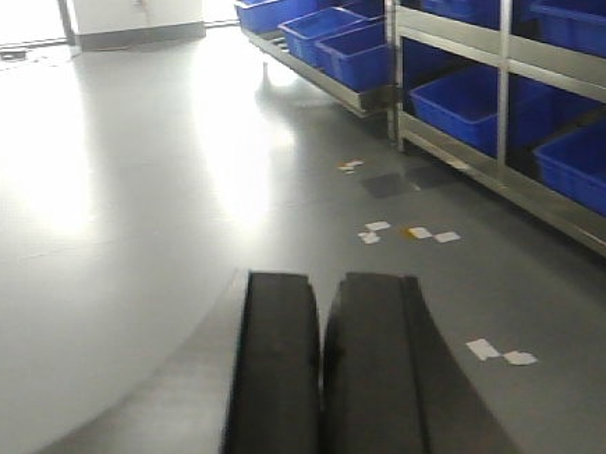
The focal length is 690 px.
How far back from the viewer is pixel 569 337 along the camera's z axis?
1.58 meters

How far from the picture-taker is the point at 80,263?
2.05m

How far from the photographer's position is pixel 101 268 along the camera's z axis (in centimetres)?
201.8

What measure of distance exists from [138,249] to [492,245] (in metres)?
1.05

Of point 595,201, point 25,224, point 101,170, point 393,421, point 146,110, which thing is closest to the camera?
point 393,421

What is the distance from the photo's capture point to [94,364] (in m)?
1.61

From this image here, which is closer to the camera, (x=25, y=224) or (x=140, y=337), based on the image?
(x=140, y=337)

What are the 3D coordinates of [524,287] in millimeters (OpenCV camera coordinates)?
(565, 153, 1767)

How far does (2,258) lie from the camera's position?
2112 mm

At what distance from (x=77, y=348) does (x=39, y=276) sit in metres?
0.41

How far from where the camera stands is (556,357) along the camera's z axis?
1.52 meters

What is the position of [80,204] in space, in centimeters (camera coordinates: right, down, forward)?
(-78.7, -8.3, 243.9)

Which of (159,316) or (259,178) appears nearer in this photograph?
(159,316)

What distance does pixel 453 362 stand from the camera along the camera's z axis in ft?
0.33

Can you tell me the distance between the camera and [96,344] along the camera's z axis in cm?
168.2

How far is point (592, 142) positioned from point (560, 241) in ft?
0.97

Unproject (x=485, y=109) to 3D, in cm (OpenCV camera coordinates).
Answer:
(62.9, -40.5, 233.0)

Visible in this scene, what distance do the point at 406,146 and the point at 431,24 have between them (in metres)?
0.57

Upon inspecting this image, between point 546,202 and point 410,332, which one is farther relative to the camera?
point 546,202

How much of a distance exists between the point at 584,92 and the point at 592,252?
0.49 meters

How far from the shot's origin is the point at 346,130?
2.92 metres

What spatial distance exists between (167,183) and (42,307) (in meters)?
0.83

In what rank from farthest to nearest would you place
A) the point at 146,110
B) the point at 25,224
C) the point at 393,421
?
the point at 146,110
the point at 25,224
the point at 393,421
